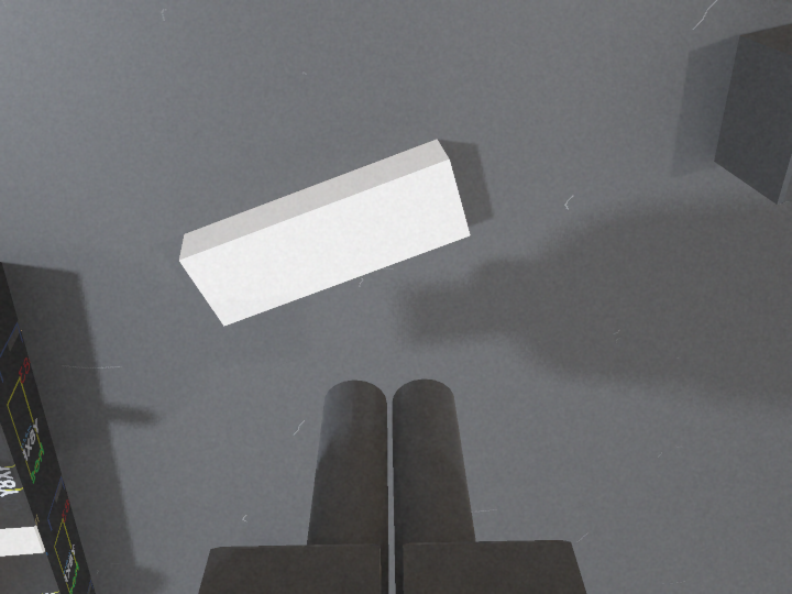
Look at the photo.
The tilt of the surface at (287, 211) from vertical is 0°.
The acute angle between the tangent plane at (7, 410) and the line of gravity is 0°.
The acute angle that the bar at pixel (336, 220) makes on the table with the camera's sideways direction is 17°.
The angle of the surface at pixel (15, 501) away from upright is 90°.
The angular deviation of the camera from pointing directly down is 39°.
